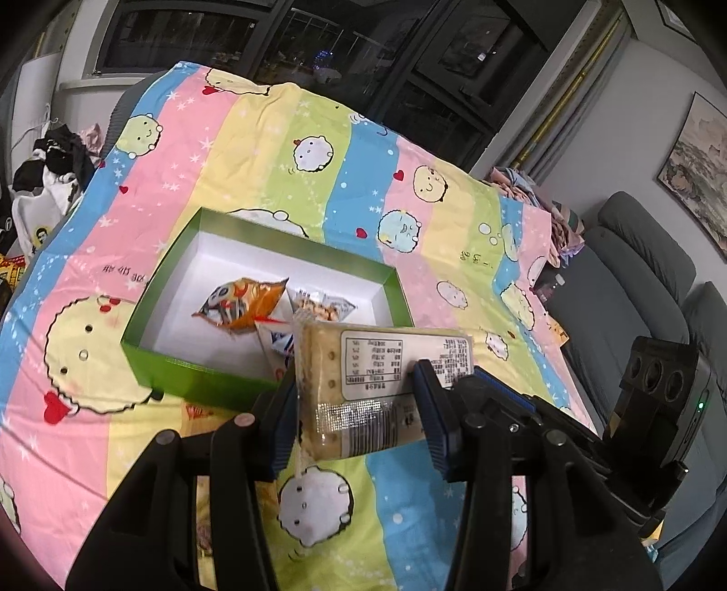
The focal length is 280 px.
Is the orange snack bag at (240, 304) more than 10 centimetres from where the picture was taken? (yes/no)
yes

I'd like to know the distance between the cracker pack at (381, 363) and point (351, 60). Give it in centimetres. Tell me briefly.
Estimated: 122.9 centimetres.

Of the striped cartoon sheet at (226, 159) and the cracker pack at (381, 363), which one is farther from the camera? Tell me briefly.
It's the striped cartoon sheet.

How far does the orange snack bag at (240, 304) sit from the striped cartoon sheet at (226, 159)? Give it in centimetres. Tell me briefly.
Around 30.0 centimetres.

